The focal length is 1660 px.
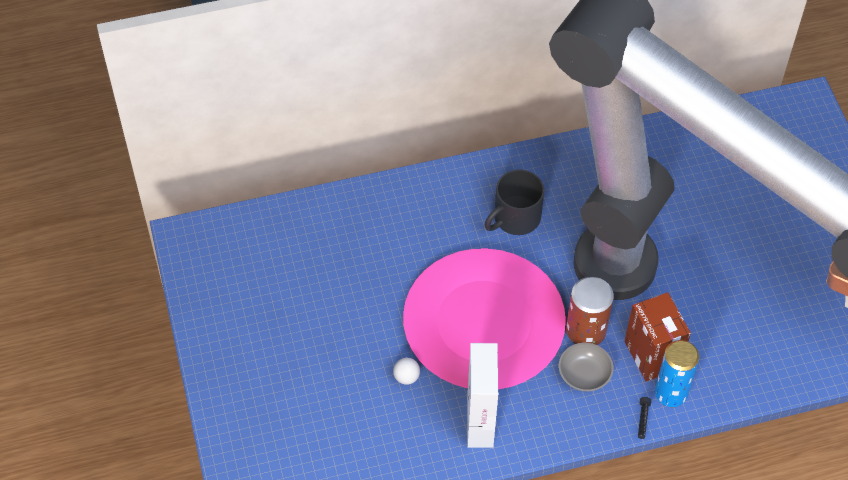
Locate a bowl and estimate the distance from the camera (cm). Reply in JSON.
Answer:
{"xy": [586, 367], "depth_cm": 267.6}

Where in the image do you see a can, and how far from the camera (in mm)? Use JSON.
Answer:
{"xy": [676, 373], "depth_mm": 2543}

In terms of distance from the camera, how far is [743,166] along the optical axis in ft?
7.580

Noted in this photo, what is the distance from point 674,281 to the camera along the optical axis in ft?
9.077

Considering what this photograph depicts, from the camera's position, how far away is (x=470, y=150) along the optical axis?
3155 millimetres

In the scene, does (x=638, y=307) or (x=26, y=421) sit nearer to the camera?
(x=638, y=307)

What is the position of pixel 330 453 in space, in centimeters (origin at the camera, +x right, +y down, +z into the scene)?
(-14.6, 33.4, 259.7)

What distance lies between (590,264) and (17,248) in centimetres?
151.6

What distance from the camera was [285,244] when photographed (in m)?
2.802

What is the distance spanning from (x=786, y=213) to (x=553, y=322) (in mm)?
465

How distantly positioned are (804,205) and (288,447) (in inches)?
34.74

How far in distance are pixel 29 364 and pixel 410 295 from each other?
1.163 meters

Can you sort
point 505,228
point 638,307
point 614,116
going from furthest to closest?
point 505,228 > point 638,307 > point 614,116

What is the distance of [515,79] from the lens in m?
3.001

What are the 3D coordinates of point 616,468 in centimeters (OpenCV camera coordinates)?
(39.6, 47.0, 341.8)

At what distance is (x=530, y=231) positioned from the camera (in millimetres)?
2814

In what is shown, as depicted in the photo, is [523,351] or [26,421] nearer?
[523,351]

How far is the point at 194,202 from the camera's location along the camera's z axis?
306.2 cm

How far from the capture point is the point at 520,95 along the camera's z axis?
3.047 metres
